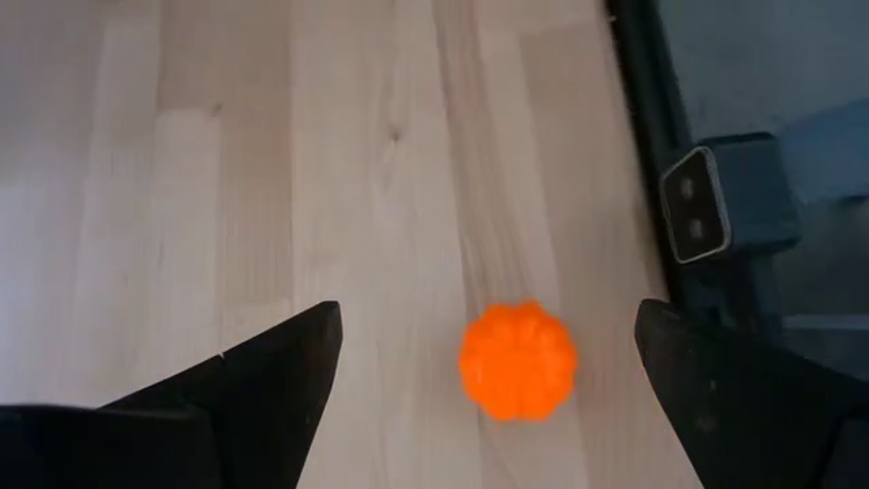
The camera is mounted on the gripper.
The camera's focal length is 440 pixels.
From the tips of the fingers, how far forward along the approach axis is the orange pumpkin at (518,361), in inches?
About 2in, forward only.
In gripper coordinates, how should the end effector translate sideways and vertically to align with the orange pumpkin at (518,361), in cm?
You'd move 2cm right and 5cm down.
